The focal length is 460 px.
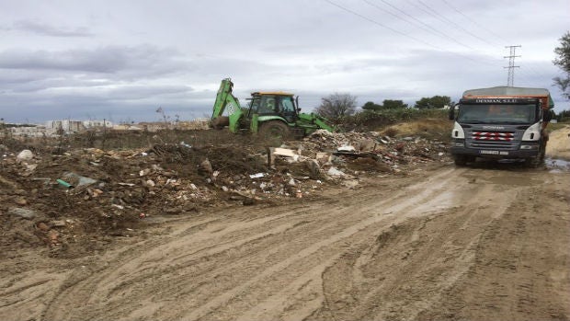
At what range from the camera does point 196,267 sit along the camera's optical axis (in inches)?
203

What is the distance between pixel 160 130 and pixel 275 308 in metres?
15.0

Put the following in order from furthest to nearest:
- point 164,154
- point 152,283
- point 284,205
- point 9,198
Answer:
point 164,154 → point 284,205 → point 9,198 → point 152,283

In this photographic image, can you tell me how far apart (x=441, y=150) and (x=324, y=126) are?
5.35m

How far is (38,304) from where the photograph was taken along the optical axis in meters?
4.19

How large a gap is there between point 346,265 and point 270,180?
5131mm

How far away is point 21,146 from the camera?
10680 millimetres

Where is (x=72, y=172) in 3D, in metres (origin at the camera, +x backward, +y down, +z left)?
(-8.19, 0.21, 3.82)

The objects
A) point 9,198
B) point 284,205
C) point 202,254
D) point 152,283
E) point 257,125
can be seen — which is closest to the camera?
point 152,283

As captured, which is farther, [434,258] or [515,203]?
[515,203]

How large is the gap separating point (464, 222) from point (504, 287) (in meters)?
2.84

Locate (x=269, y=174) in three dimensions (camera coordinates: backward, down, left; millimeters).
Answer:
(-10633, 321, 353)

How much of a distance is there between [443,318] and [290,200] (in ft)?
17.5

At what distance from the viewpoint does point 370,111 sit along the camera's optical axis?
34.9 meters

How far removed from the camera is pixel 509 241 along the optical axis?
20.0 ft

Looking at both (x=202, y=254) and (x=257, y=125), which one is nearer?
(x=202, y=254)

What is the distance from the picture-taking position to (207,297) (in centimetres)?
430

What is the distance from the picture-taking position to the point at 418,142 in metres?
21.8

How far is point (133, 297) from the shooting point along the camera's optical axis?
4320 mm

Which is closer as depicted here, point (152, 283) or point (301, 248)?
point (152, 283)

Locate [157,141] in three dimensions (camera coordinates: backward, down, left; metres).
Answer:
(-11.73, -0.50, 3.27)

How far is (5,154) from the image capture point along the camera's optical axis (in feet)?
31.4

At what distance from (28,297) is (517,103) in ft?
45.8
